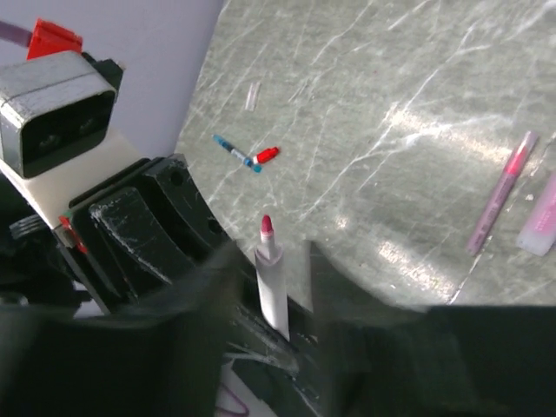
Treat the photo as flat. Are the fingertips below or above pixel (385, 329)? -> above
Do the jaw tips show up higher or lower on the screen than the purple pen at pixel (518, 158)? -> lower
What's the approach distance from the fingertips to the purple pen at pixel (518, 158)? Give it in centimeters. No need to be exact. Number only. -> 14
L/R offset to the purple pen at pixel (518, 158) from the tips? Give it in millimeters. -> 207 to the right
